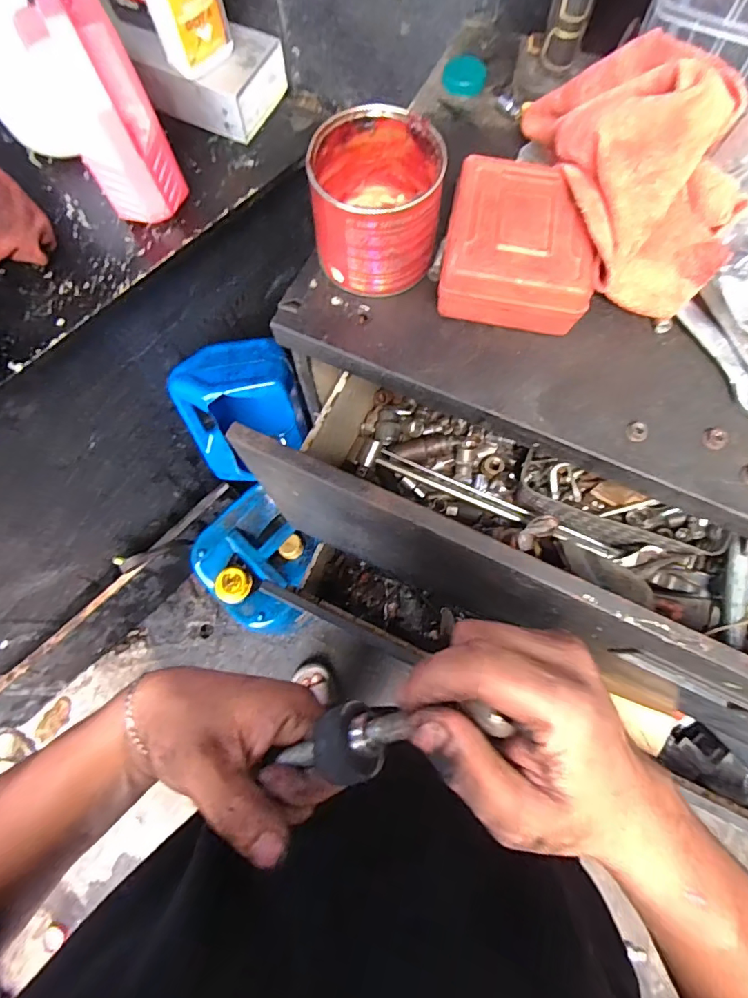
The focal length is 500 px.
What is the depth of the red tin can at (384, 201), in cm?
40.0
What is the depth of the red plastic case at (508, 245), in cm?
40.7
